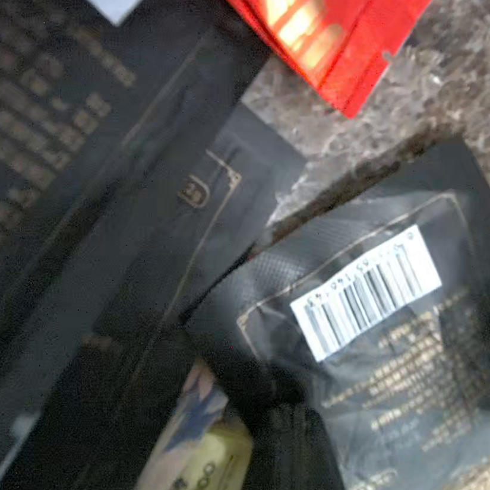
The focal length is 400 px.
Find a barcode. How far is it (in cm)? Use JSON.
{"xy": [390, 275], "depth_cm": 9.2}
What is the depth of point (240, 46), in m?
0.08
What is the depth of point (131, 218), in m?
0.07
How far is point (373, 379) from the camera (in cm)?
9.5
